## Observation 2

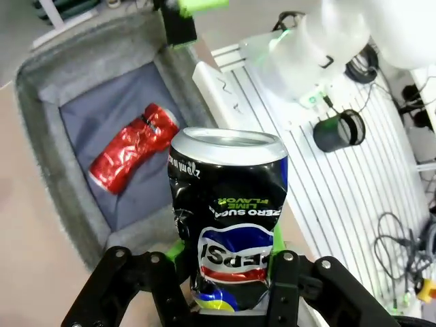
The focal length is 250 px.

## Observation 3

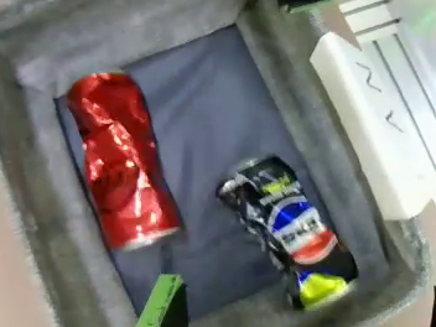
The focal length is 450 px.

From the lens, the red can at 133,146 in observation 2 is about 29.0 cm away.
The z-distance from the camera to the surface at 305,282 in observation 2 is 10.0 cm.
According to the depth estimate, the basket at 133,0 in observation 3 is 34.0 cm from the camera.
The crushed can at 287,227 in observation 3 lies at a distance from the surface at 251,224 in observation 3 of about 2.6 cm.
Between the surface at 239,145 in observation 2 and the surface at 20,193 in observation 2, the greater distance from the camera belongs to the surface at 20,193 in observation 2.
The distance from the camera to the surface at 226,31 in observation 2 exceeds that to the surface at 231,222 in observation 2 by 106.3 cm.
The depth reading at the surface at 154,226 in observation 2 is 31.4 cm.
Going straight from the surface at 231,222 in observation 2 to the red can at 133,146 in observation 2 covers 22.1 cm.
